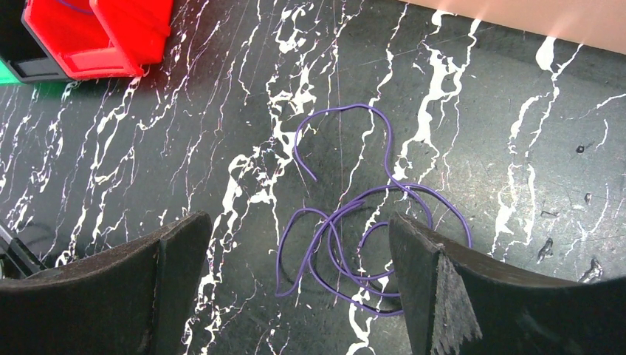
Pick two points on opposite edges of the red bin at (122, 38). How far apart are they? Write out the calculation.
Actual size ≈ 12.6 cm
Opposite edges: (40, 39), (164, 39)
Apparent size = 164 - 40 = 124 px
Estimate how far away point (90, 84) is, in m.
0.397
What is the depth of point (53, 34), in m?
0.330
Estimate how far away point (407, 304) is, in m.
0.120
